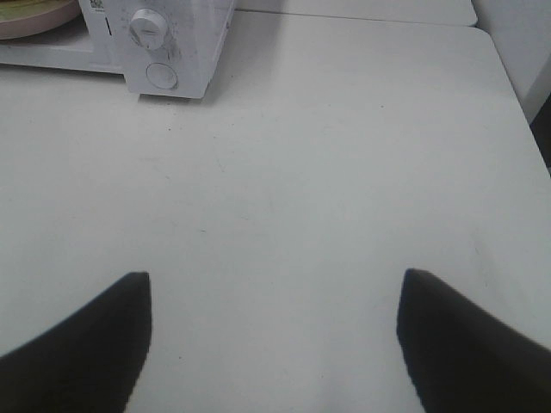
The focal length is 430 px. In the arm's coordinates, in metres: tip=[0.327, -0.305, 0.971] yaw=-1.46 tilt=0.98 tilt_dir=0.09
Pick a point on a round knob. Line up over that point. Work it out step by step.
Round knob: pixel (148, 28)
Going straight down, the gripper lands: below the image
Gap right in the image ≈ -0.118 m
Gap up in the image ≈ 0.342 m
Image right, in the arm's axes = (cos(yaw), sin(yaw)) = (cos(-1.46), sin(-1.46)) = (0.111, -0.994)
Image up, in the arm's axes = (-sin(yaw), cos(yaw)) = (0.994, 0.111)
Move = gap right * image right + gap up * image up = -0.118 * (0.111, -0.994) + 0.342 * (0.994, 0.111) = (0.327, 0.155) m
Target = tip + move = (0.327, -0.305) + (0.327, 0.155) = (0.654, -0.150) m
Length of the move = sqrt(0.327^2 + 0.155^2) = 0.362 m
Lined up to begin with (within 0.02 m)? 0.362 >= 0.02, so no
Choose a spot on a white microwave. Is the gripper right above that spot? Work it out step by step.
White microwave: pixel (194, 52)
Going straight down, the gripper lands: below the image
Gap right in the image ≈ -0.076 m
Gap up in the image ≈ 0.353 m
Image right, in the arm's axes = (cos(yaw), sin(yaw)) = (cos(-1.46), sin(-1.46)) = (0.111, -0.994)
Image up, in the arm's axes = (-sin(yaw), cos(yaw)) = (0.994, 0.111)
Move = gap right * image right + gap up * image up = -0.076 * (0.111, -0.994) + 0.353 * (0.994, 0.111) = (0.342, 0.115) m
Target = tip + move = (0.327, -0.305) + (0.342, 0.115) = (0.669, -0.190) m
Length of the move = sqrt(0.342^2 + 0.115^2) = 0.361 m
Lined up (within 0.02 m)? 0.361 >= 0.02, so no
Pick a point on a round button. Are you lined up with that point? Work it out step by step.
Round button: pixel (161, 77)
Going straight down, the gripper lands: below the image
Gap right in the image ≈ -0.119 m
Gap up in the image ≈ 0.354 m
Image right, in the arm's axes = (cos(yaw), sin(yaw)) = (cos(-1.46), sin(-1.46)) = (0.111, -0.994)
Image up, in the arm's axes = (-sin(yaw), cos(yaw)) = (0.994, 0.111)
Move = gap right * image right + gap up * image up = -0.119 * (0.111, -0.994) + 0.354 * (0.994, 0.111) = (0.339, 0.158) m
Target = tip + move = (0.327, -0.305) + (0.339, 0.158) = (0.666, -0.147) m
Length of the move = sqrt(0.339^2 + 0.158^2) = 0.374 m
Lined up (within 0.02 m)? 0.374 >= 0.02, so no
